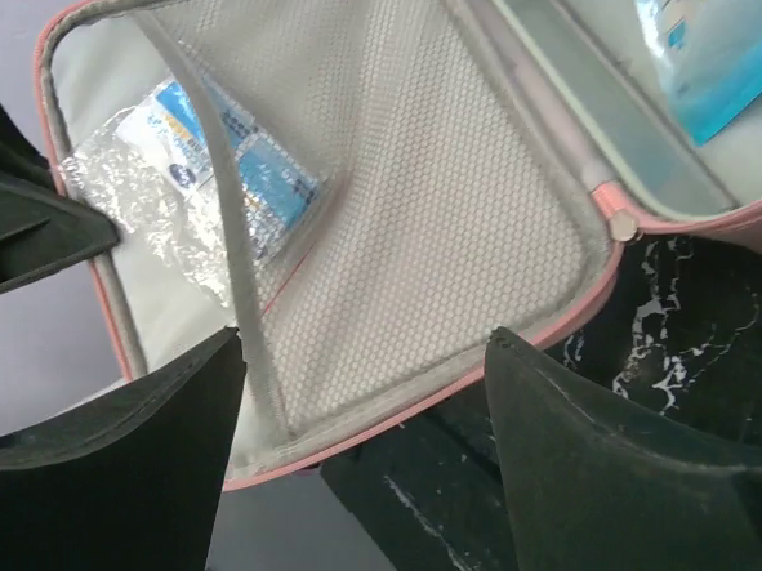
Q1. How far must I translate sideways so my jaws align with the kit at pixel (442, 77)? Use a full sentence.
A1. I need to move sideways to line up with the kit at pixel (442, 77), and the move is 40 millimetres to the right.

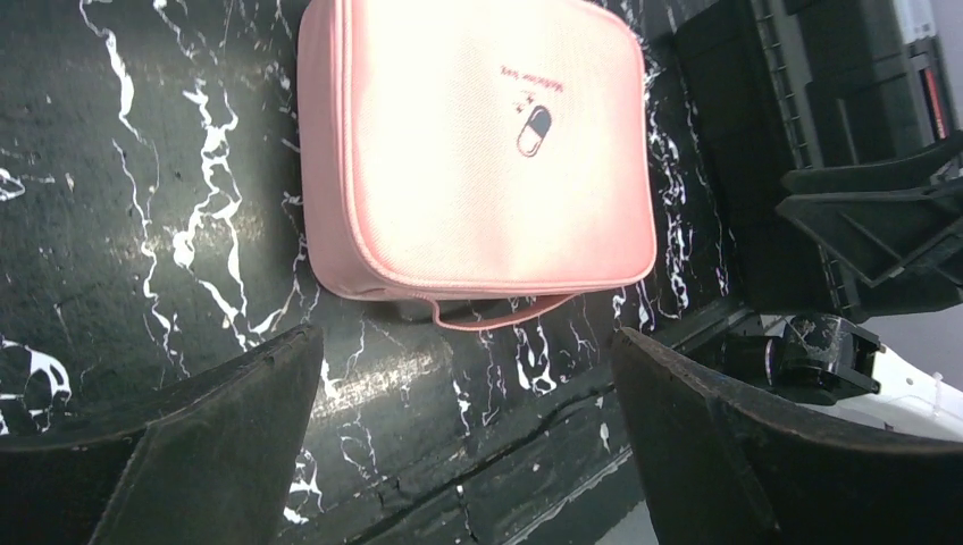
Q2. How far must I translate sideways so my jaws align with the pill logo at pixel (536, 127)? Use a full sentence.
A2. I need to move sideways to line up with the pill logo at pixel (536, 127), and the move is 44 millimetres to the right.

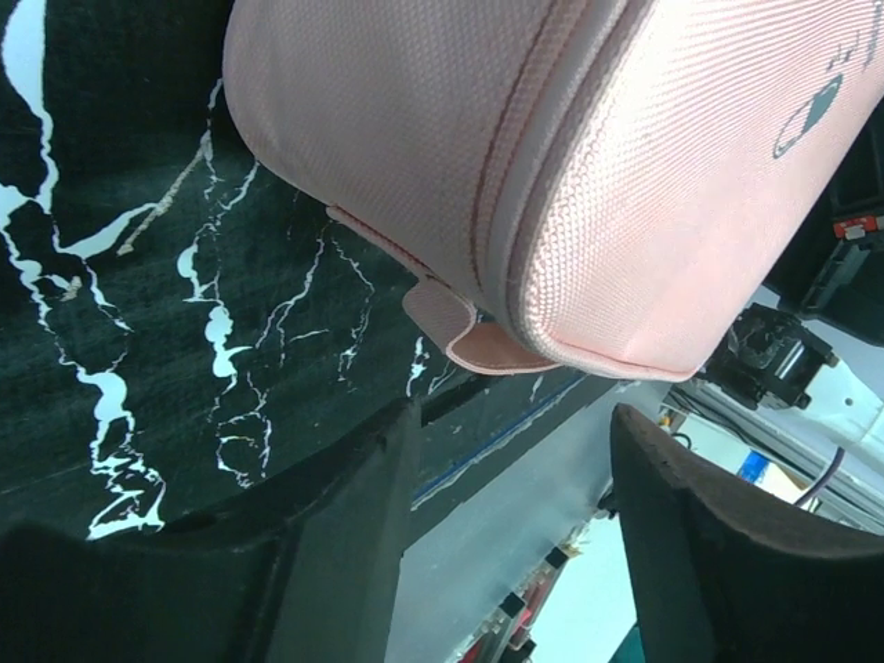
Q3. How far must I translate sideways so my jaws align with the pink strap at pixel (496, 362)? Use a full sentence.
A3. I need to move sideways to line up with the pink strap at pixel (496, 362), and the move is 4 millimetres to the left.

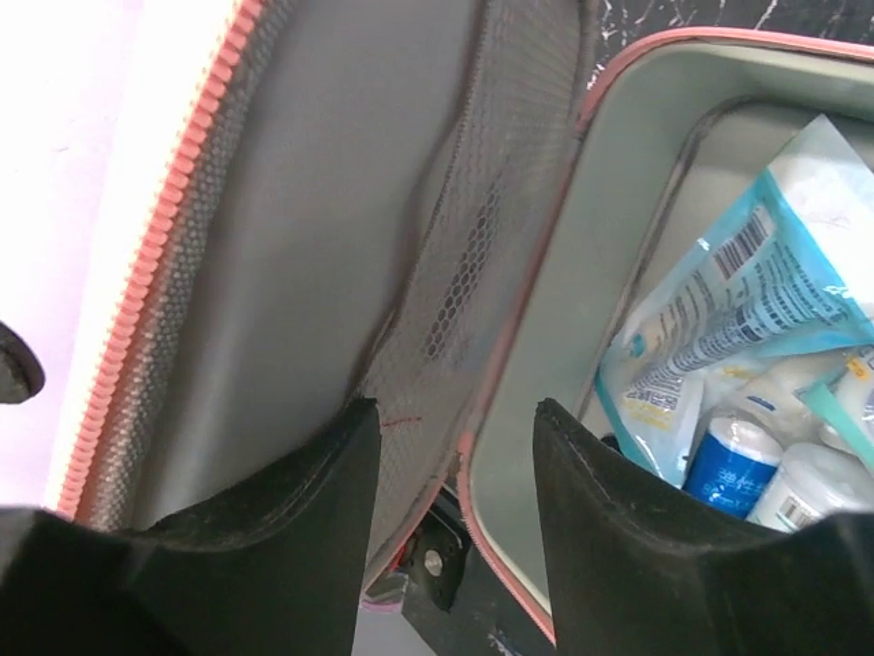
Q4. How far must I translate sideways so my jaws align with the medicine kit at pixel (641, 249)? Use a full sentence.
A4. I need to move sideways to line up with the medicine kit at pixel (641, 249), and the move is 107 millimetres to the right.

